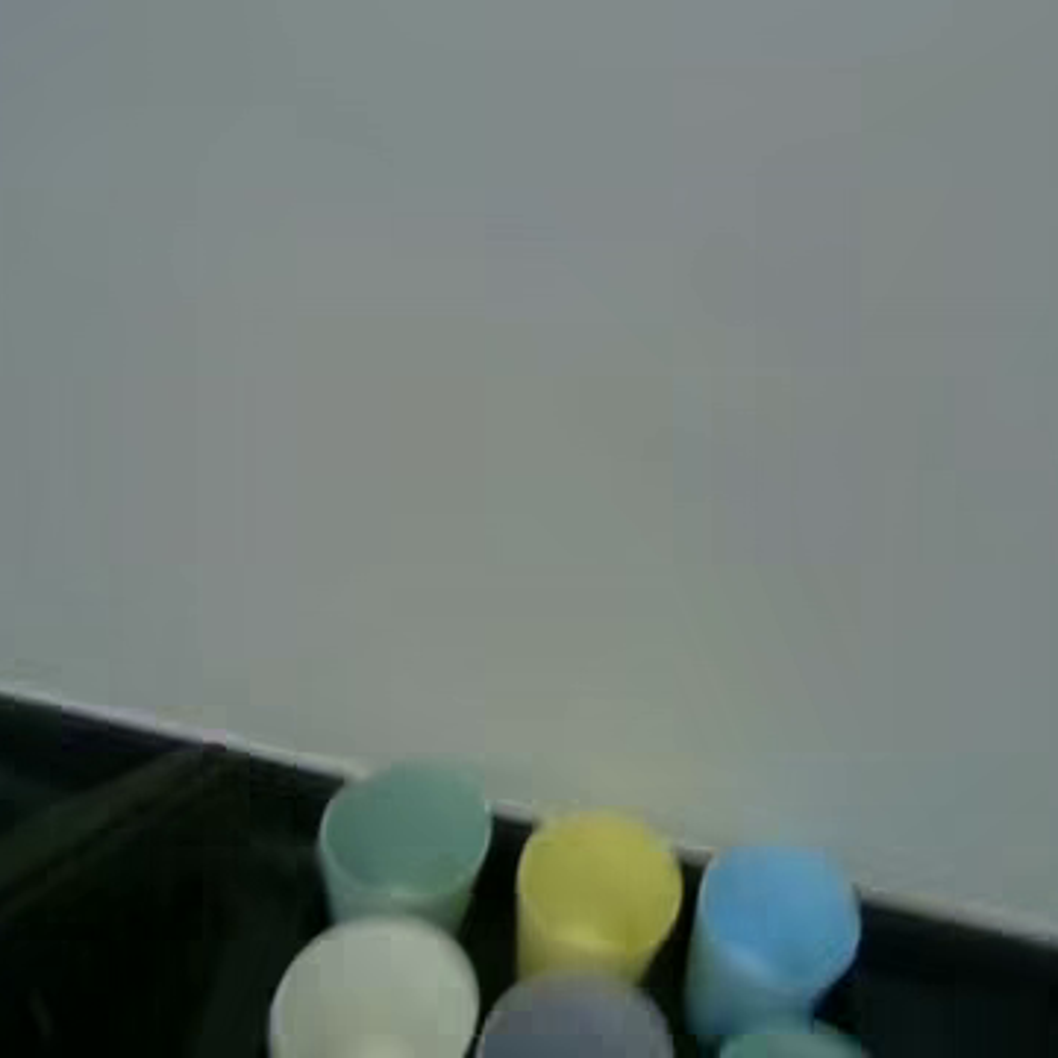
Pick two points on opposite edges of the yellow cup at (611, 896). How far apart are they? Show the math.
Actual size ≈ 7.8 cm
Endpoints: (518, 896), (680, 896)
Size in the image = 680 − 518 = 162 px
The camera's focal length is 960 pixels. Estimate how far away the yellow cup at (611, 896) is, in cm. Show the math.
Depth = focal length × actual size / size in the image = 960 × 7.8 / 162 = 46.2 cm
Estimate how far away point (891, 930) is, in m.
0.512
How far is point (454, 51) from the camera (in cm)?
35.1
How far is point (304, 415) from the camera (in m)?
0.424
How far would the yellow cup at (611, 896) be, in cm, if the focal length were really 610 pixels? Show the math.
Depth = focal length × actual size / size in the image = 610 × 7.8 / 162 = 29.4 cm
